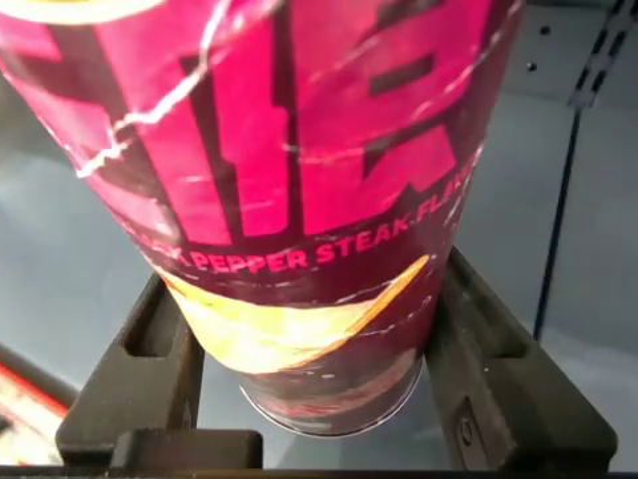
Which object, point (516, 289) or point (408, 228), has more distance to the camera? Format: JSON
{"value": "point (516, 289)"}
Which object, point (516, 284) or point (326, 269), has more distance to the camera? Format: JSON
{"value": "point (516, 284)"}
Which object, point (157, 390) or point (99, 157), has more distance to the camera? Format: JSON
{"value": "point (157, 390)"}
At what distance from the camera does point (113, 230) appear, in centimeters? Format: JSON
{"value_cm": 28.8}
